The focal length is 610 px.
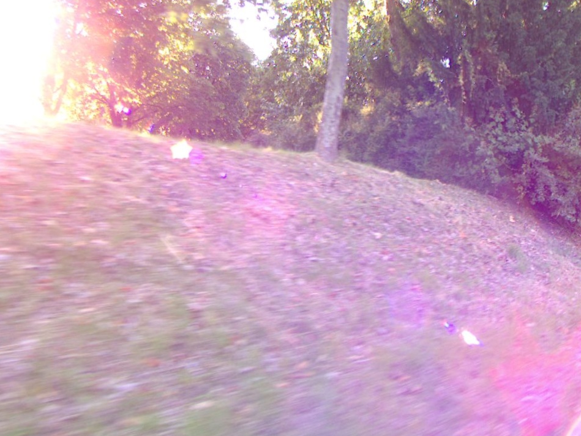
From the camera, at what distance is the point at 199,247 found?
6.61 meters

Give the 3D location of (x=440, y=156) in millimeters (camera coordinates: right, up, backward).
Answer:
(3704, 1464, -15010)

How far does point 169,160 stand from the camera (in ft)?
28.2

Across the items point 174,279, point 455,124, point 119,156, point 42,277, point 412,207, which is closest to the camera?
point 42,277

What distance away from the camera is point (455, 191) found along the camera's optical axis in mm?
13124

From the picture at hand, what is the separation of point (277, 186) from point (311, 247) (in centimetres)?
195

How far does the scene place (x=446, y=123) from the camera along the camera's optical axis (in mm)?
14219

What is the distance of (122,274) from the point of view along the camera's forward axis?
5.53m

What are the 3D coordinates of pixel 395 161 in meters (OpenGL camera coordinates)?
(2.62, 1.34, -15.17)

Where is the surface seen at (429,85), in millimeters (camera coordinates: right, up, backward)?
(3961, 3633, -17281)

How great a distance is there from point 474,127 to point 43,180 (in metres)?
10.0

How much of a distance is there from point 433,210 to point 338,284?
449 cm

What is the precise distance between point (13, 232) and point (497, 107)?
1302 cm

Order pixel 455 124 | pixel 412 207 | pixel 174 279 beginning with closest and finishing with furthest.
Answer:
pixel 174 279, pixel 412 207, pixel 455 124

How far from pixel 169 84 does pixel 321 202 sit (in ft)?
97.7

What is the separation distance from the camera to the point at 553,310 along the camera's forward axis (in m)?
7.85

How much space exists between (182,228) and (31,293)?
2.30 meters

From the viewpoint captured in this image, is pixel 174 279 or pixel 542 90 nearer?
pixel 174 279

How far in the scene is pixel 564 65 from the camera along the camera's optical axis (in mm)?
15512

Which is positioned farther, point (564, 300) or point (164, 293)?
point (564, 300)

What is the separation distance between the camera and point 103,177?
293 inches

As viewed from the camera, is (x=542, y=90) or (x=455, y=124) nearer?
(x=542, y=90)

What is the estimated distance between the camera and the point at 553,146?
13612mm
